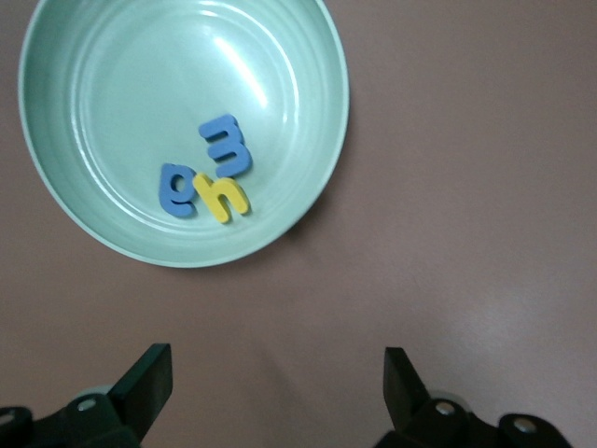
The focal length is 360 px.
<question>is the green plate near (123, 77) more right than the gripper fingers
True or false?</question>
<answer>False.</answer>
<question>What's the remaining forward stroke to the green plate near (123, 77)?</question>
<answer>8.4 cm.</answer>
